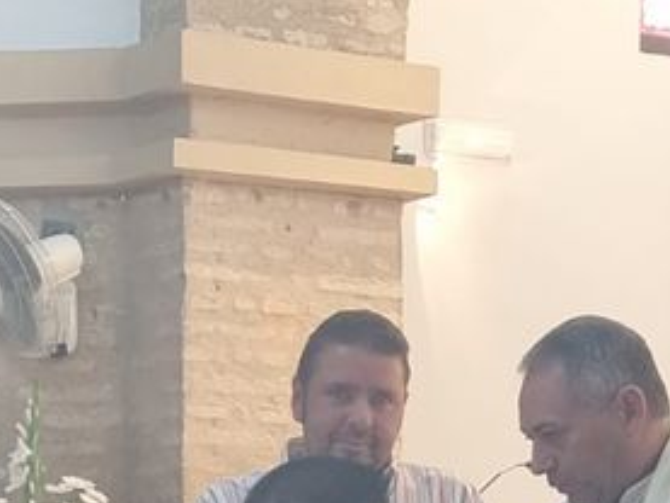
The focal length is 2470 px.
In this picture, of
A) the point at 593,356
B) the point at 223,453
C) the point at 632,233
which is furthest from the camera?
the point at 632,233

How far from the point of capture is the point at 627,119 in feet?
31.9

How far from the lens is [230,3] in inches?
316

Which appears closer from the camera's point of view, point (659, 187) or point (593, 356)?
point (593, 356)

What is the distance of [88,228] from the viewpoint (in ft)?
26.3

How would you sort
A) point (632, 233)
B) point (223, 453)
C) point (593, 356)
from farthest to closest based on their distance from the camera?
point (632, 233) > point (223, 453) > point (593, 356)

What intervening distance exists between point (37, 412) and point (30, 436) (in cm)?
49

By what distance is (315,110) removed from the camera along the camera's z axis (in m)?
8.12

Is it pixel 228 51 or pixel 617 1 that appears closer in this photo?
pixel 228 51

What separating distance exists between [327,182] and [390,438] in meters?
3.47

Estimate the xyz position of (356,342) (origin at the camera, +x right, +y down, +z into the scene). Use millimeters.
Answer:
(40, 167, 4552)

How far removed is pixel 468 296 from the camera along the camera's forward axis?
911 cm

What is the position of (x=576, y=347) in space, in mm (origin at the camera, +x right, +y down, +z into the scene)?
(399, 158, 4083)

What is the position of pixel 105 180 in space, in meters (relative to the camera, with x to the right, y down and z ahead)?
(-0.74, -0.23, 7.93)

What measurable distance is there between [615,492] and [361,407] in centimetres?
54

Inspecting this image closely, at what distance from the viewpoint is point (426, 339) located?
8.98 meters

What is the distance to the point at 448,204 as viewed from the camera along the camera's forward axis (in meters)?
9.11

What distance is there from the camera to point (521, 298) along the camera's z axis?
9247 mm

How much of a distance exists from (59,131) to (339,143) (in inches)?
36.5

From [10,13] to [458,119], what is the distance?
1876 mm

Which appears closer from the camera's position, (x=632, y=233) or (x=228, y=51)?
(x=228, y=51)

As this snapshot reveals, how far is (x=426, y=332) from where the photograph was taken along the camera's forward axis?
8980mm

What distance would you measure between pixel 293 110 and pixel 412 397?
1.32 metres
